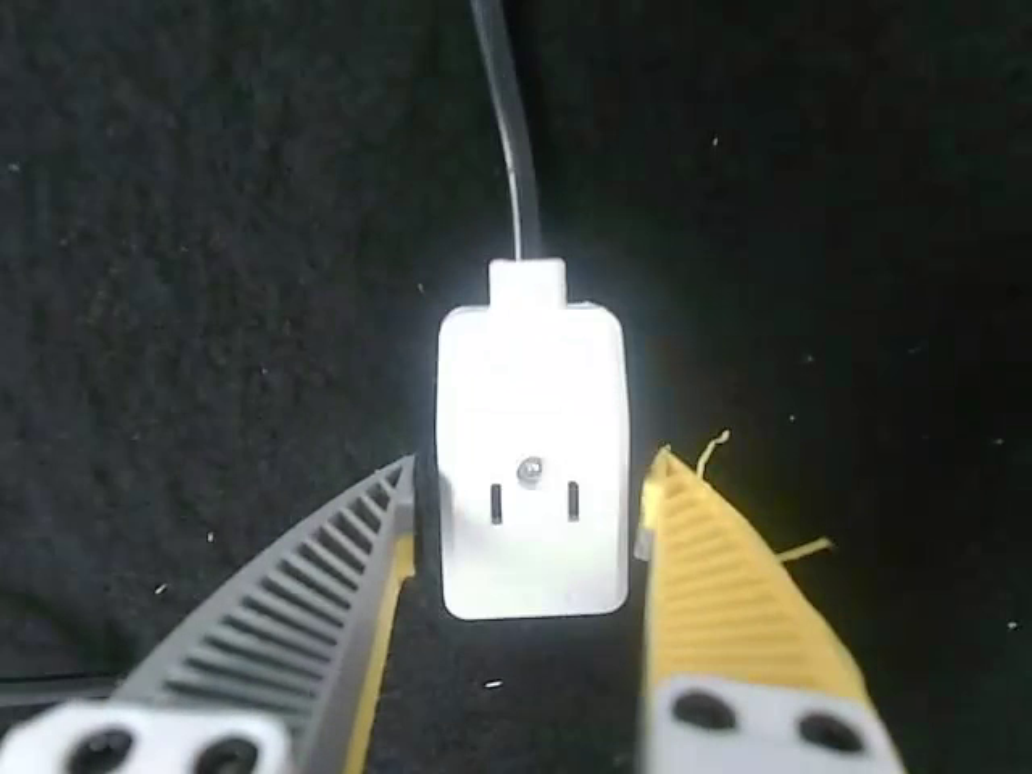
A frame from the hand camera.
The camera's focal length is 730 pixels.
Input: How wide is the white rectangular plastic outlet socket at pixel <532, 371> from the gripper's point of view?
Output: 3.0 cm
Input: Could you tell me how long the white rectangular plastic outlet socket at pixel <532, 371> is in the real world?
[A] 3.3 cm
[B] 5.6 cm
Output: [B] 5.6 cm
